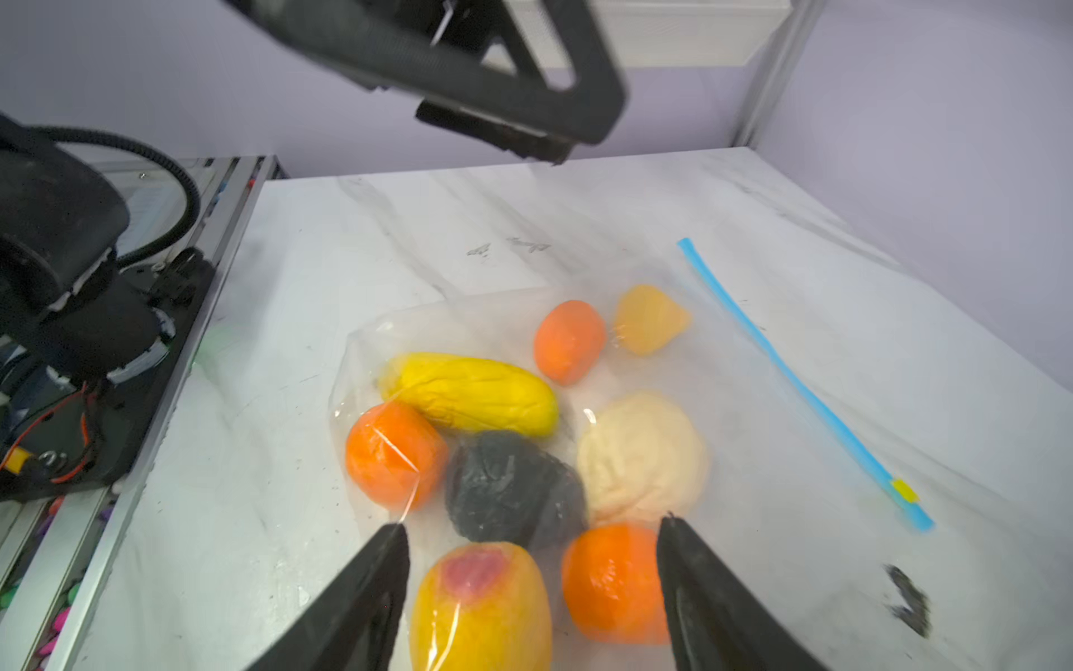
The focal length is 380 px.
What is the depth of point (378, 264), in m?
0.37
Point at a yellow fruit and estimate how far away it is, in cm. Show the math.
Pixel: (475, 395)
Opposite edges: (378, 381), (556, 406)
Apparent size = sqrt((556 - 378)^2 + (406 - 381)^2) = 180 px
Actual size ≈ 11.9 cm
Distance = focal length * actual size / apparent size = 380 * 11.9 / 180 = 25.1 cm
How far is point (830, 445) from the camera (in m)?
0.27
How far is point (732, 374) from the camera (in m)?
0.31
